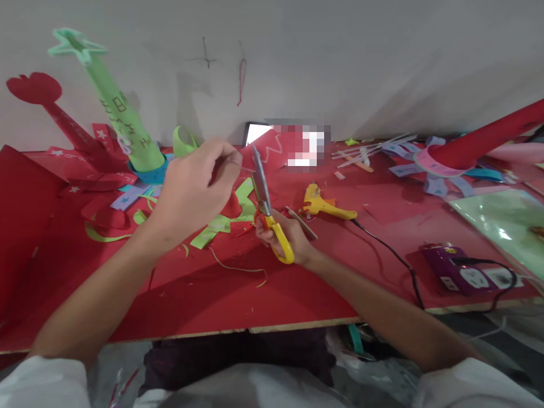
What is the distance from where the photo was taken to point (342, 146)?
0.637m

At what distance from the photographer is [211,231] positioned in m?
0.350

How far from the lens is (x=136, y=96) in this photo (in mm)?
330

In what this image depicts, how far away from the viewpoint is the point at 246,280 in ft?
1.041

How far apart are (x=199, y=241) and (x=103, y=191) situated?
0.287 m

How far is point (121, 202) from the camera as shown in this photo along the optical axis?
340 millimetres

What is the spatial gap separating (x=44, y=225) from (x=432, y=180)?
92.2 centimetres

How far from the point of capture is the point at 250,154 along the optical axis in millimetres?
194

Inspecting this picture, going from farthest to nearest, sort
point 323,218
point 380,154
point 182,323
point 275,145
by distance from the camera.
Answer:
point 380,154
point 323,218
point 182,323
point 275,145

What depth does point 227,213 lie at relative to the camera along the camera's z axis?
366 mm

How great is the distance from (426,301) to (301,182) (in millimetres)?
379

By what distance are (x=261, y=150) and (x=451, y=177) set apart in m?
0.594

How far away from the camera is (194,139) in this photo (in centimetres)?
46.2

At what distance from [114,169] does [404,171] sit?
0.738 m

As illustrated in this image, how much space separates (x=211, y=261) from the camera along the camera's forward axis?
1.049 feet

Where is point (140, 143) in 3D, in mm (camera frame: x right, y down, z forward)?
(-236, -147, 283)

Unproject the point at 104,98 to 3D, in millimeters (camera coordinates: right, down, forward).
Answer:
(-230, -196, 204)

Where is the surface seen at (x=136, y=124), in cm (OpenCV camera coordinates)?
(-22.5, -17.9, 26.0)

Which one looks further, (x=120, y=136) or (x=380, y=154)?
(x=380, y=154)

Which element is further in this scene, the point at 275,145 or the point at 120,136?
the point at 120,136

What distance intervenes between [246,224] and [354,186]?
324mm

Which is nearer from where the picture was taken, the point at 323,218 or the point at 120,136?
the point at 120,136

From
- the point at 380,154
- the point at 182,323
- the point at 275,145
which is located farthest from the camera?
the point at 380,154
